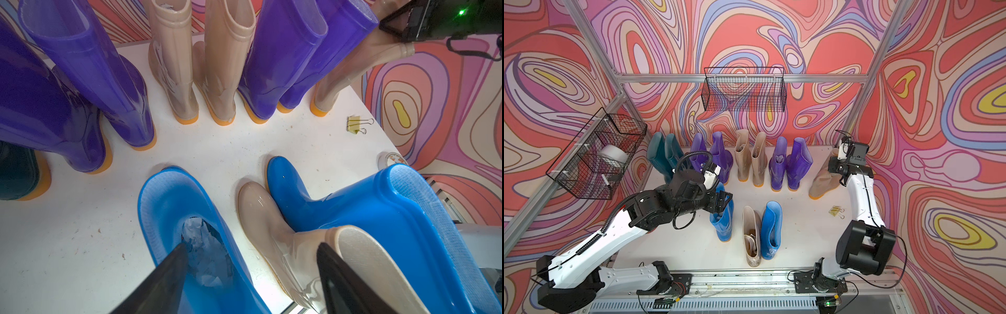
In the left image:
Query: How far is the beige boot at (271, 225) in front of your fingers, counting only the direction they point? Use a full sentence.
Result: Looking down the gripper's axis, the fingertips are behind the beige boot at (271, 225) by 0.182 m.
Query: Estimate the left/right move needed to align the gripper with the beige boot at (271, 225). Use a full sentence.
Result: The left-right offset of the beige boot at (271, 225) with respect to the end effector is 0.038 m to the right.
